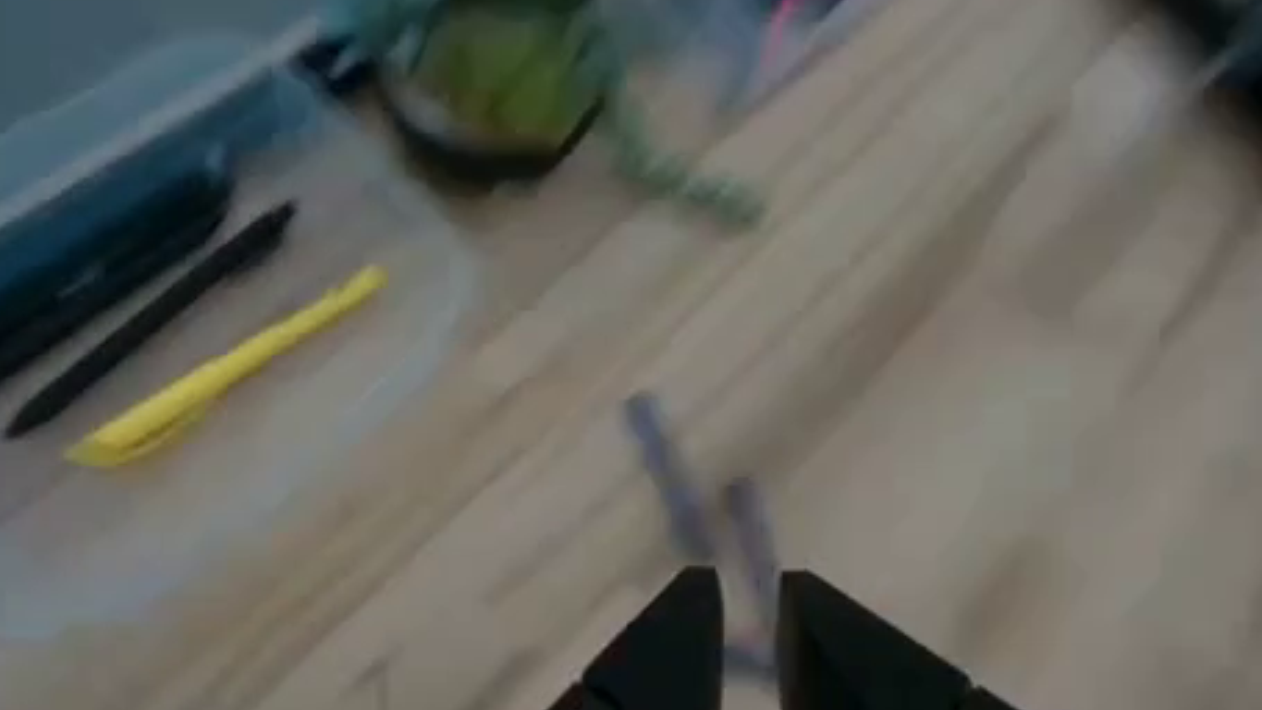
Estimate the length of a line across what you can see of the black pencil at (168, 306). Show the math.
True size ≈ 13.9 cm
Edge pixels: (5, 430), (293, 213)
Apparent size = √((293 − 5)² + (430 − 213)²) = 361 px
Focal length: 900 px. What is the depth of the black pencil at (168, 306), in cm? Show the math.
Distance = focal length × true size ÷ apparent size = 900 × 13.9 ÷ 361 = 34.7 cm
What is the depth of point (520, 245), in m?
0.42
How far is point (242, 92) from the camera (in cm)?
37.2
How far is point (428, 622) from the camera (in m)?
0.36
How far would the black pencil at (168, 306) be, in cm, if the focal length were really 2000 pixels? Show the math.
Distance = focal length × true size ÷ apparent size = 2000 × 13.9 ÷ 361 = 77.0 cm
